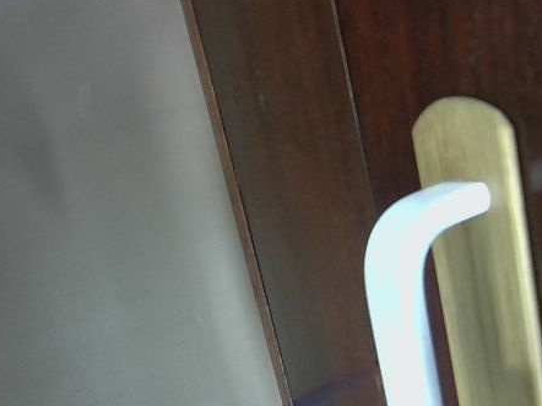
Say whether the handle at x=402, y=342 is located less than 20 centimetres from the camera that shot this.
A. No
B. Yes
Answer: B
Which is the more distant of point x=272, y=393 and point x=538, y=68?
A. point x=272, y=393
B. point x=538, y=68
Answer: A
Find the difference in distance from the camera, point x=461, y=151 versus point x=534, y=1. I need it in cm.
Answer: 2.1 centimetres
